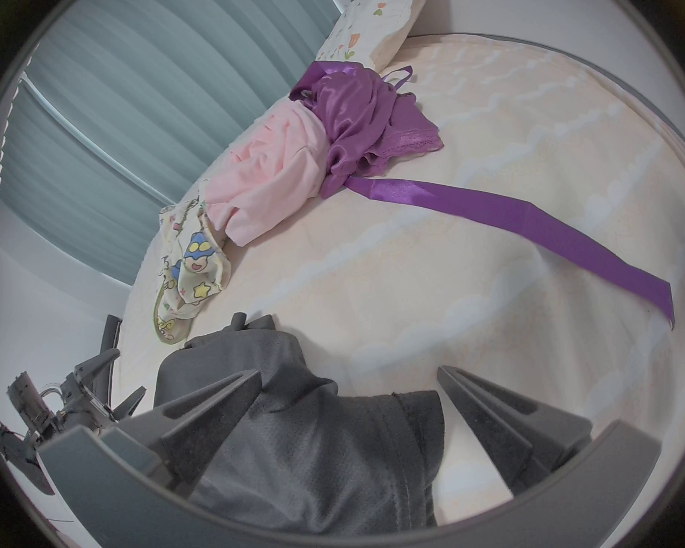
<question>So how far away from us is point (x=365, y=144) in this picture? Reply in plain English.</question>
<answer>The distance from the camera to point (x=365, y=144) comes out to 146 millimetres.</answer>
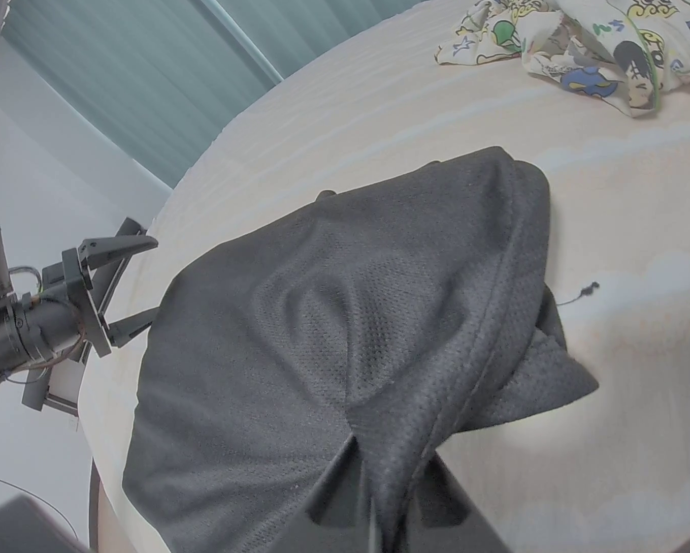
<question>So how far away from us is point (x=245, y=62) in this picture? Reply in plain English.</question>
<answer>The distance from the camera to point (x=245, y=62) comes out to 1232 millimetres.</answer>
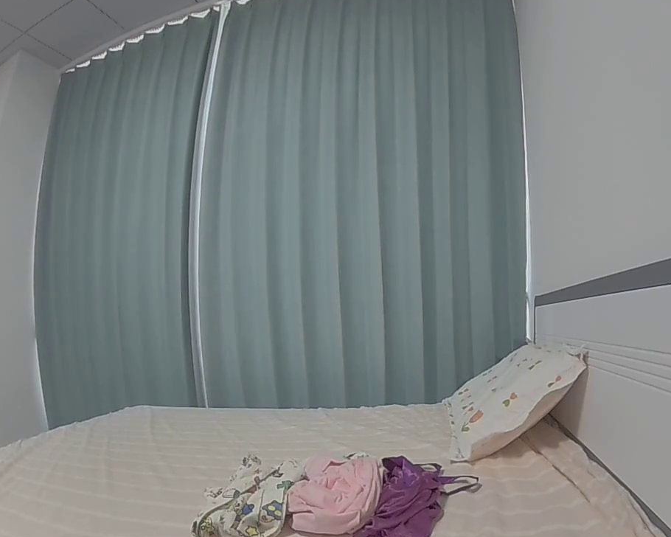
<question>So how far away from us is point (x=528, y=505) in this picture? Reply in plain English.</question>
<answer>The distance from the camera to point (x=528, y=505) comes out to 552 millimetres.</answer>
